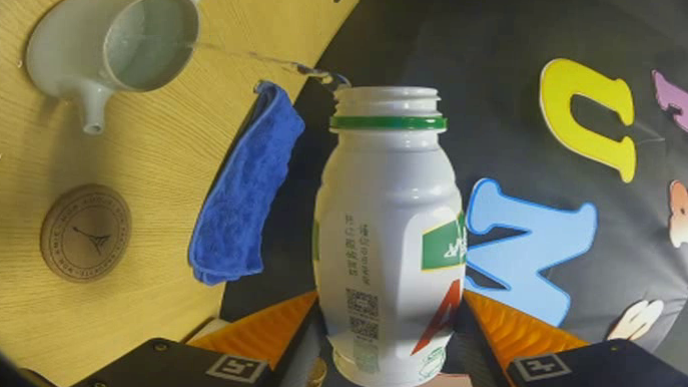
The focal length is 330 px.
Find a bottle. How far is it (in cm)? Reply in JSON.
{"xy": [388, 203], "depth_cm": 9.6}
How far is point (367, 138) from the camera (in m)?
0.097
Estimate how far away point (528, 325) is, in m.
0.103
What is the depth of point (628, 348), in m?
0.068
